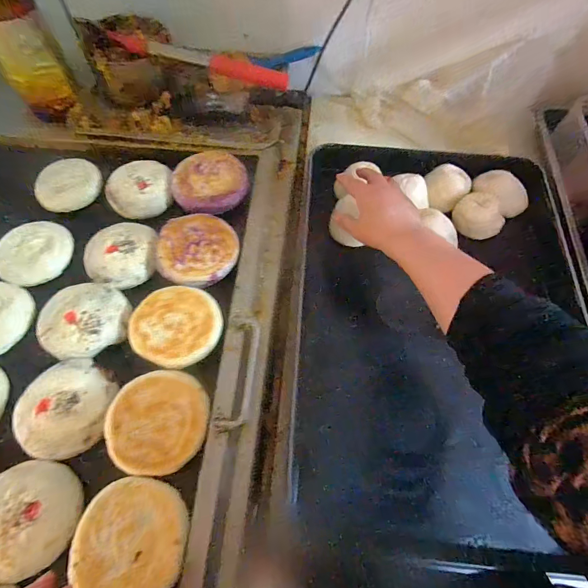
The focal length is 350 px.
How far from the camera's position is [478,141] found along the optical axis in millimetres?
684

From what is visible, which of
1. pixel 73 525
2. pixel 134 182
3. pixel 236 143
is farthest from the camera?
pixel 236 143

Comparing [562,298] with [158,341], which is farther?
[562,298]

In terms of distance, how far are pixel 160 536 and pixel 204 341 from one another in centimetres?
19.4

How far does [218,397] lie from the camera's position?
0.391m

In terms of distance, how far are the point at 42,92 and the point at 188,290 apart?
43.4 centimetres

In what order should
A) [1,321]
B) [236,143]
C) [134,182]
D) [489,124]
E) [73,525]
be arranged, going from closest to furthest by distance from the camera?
[73,525] < [1,321] < [134,182] < [236,143] < [489,124]

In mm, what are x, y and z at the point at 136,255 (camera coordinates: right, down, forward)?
(-207, -50, 455)

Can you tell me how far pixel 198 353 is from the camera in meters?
0.400

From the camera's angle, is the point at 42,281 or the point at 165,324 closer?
the point at 165,324

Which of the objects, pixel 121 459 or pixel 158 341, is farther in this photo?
pixel 158 341

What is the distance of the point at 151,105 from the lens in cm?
61.3

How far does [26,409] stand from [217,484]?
0.224 m

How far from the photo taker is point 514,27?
618 millimetres

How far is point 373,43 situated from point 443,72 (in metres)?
0.142

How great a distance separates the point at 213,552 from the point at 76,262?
16.23 inches

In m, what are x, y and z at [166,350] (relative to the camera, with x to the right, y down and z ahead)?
(-0.148, 0.066, 0.400)

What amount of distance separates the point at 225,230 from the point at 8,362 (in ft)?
1.033

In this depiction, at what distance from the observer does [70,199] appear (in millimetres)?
515

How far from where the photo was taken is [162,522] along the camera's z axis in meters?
0.334

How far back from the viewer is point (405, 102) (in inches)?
27.57

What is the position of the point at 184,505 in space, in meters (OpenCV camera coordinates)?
(-0.111, 0.213, 0.346)

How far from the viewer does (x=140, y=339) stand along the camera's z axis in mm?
404
